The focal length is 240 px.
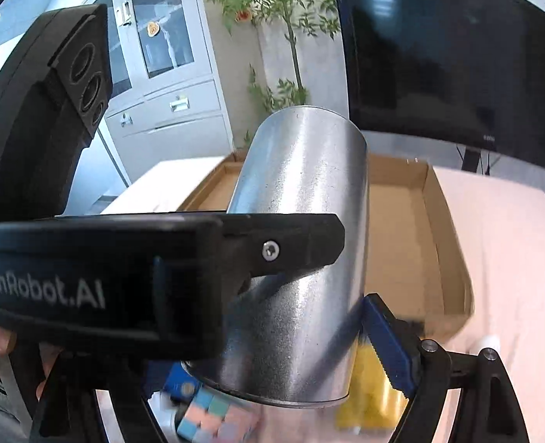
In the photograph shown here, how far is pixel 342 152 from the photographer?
0.120 metres

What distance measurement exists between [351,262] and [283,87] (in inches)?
43.30

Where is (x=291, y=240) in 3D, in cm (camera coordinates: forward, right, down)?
(7.5, 0.6, 0.6)

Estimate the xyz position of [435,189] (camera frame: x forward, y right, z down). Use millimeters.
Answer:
(342, 280, -56)

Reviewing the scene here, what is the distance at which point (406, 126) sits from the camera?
0.685 m

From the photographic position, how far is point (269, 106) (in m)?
1.029

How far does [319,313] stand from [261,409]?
183 millimetres

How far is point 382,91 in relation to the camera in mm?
648

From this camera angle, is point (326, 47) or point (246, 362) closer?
point (246, 362)

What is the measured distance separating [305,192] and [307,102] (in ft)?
3.506

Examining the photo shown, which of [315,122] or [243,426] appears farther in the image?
[243,426]

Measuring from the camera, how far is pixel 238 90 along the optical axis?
84.0cm

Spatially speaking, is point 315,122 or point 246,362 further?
point 315,122

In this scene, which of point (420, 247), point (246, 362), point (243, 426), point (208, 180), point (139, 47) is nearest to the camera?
point (246, 362)

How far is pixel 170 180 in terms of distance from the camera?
0.640 metres

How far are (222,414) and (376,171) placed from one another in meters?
0.463

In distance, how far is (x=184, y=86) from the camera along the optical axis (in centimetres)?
77.0

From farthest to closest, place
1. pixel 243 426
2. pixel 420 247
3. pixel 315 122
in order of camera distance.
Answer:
pixel 420 247 > pixel 243 426 > pixel 315 122

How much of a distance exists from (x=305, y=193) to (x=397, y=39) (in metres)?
0.786

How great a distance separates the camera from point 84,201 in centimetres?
137.5

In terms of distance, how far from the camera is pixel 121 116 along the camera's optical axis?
0.942 m

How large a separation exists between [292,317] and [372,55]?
81.8cm

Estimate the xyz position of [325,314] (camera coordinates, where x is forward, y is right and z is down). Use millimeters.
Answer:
(86, 20, 35)
